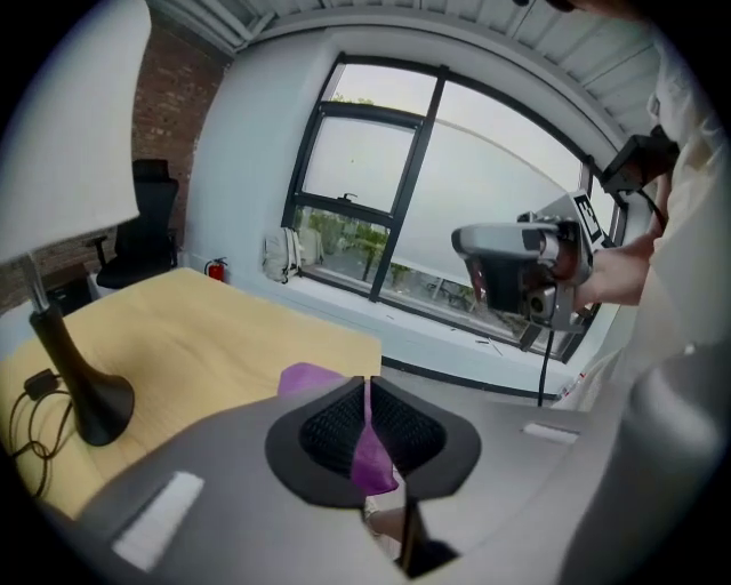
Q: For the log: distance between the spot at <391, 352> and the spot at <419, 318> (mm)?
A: About 380 mm.
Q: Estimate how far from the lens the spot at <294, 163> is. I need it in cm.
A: About 116.0 cm.
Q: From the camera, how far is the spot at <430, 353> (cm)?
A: About 123.2 cm.
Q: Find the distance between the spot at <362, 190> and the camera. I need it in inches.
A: About 48.3 in.
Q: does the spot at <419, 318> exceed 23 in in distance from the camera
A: Yes.
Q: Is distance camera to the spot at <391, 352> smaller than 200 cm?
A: Yes.
